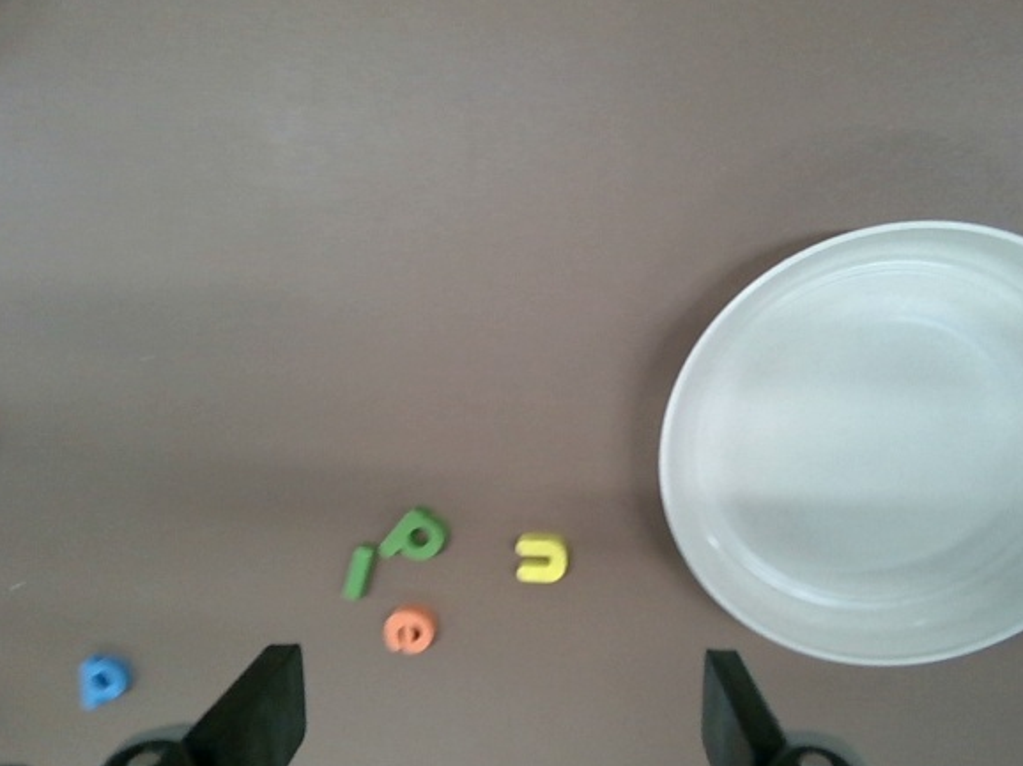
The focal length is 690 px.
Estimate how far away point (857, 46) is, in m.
0.271
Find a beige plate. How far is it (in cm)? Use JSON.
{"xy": [894, 441], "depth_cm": 30.8}
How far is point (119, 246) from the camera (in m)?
0.333
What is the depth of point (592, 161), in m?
0.295
